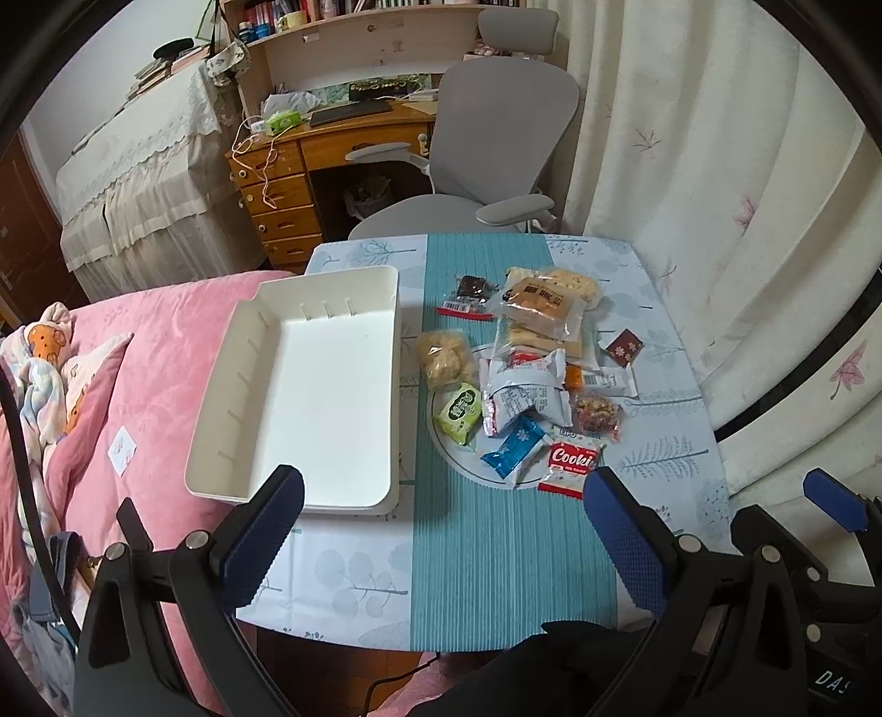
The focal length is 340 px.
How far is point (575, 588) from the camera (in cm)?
29.4
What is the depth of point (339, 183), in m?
1.411
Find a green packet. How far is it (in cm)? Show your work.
Pixel: (461, 412)
Opposite edges: (446, 434), (478, 395)
Apparent span = √((478 − 446)² + (434 − 395)²) = 50 px
Real span ≈ 6.1 cm
Distance from the camera = focal length × real span ÷ apparent span = 340 × 6.1 ÷ 50 = 41.5 cm
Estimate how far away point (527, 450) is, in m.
0.363
